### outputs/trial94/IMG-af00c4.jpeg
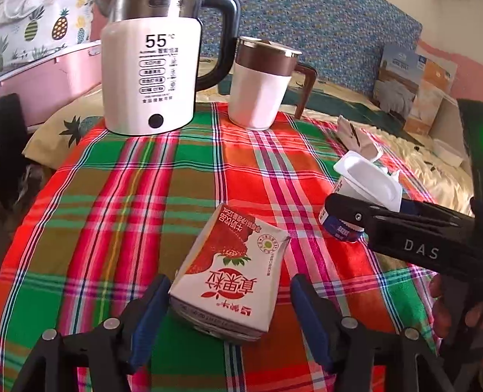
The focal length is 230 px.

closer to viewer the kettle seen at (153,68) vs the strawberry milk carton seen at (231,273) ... the strawberry milk carton
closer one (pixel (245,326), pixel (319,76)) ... pixel (245,326)
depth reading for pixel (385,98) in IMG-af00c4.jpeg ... 121.1 centimeters
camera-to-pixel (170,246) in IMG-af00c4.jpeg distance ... 15.7 centimeters
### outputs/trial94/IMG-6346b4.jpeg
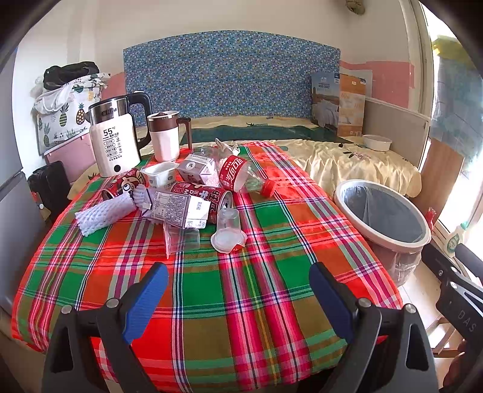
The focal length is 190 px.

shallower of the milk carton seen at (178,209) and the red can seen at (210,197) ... the milk carton
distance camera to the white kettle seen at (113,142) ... 38.5 centimeters
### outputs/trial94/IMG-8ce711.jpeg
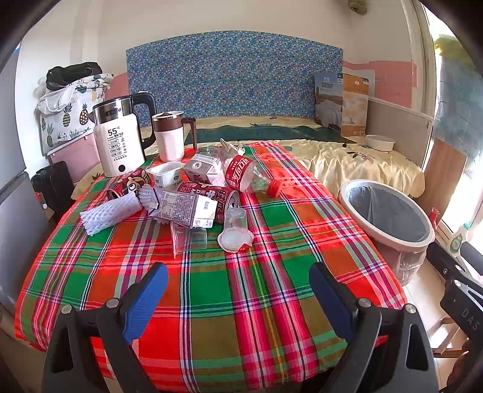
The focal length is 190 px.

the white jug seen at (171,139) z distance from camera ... 44.4 centimeters
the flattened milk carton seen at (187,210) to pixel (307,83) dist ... 171.6 centimeters
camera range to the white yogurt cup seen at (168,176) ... 28.1 centimeters
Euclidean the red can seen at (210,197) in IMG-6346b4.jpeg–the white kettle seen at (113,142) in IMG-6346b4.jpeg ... 36.6 centimeters
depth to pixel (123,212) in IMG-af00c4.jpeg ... 17.1 centimeters
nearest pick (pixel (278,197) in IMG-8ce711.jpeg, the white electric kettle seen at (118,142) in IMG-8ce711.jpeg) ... pixel (278,197) in IMG-8ce711.jpeg
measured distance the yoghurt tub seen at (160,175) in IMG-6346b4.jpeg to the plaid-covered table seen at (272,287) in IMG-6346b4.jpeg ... 23.3 centimeters
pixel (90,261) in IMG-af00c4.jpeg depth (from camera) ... 13.1 centimeters
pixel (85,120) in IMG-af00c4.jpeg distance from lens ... 45.9 centimeters
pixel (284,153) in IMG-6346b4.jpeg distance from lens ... 51.8 centimeters
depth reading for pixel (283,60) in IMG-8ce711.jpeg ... 116.3 centimeters
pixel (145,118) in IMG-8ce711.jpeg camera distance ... 136.4 centimeters
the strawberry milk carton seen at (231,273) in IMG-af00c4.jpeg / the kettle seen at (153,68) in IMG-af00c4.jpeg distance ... 24.7 centimeters
